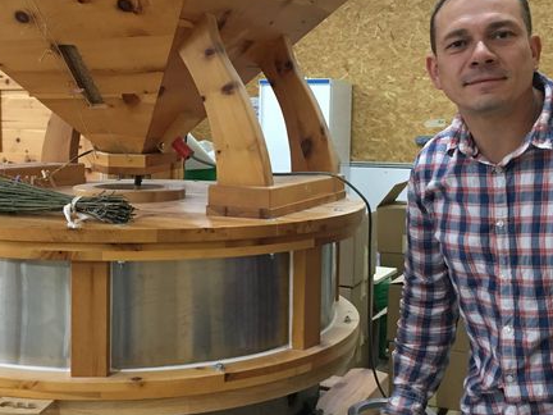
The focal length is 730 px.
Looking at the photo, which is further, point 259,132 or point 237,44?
point 237,44

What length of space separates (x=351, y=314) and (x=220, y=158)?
2.27 feet

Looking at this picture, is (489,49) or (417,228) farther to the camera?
(417,228)

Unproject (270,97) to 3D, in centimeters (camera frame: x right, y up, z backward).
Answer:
(-5, 96, -642)

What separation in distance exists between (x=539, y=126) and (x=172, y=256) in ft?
2.60

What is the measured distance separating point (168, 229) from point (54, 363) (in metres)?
0.41

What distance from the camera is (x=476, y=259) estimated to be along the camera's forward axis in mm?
1570

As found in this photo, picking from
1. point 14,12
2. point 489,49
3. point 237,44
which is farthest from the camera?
point 237,44

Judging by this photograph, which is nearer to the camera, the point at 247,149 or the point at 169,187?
the point at 247,149

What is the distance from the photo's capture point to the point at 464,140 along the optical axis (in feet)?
5.16

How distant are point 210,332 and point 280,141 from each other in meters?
4.80

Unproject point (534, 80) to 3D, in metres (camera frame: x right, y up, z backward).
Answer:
(0.54, 0.27, -1.57)

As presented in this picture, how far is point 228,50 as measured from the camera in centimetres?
210

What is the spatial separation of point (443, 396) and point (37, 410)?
2106mm

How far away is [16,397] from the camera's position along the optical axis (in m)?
1.58

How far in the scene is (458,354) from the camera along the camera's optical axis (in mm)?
3203

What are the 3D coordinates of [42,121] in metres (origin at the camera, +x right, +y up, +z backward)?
(-1.15, 0.43, -3.53)

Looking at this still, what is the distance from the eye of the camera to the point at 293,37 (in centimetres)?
237

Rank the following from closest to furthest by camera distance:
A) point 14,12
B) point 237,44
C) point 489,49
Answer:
point 489,49 → point 14,12 → point 237,44

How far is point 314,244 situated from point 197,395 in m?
0.45

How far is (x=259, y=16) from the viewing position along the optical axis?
2016 millimetres

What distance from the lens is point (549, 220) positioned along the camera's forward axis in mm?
1460

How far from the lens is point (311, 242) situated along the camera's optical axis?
5.78ft
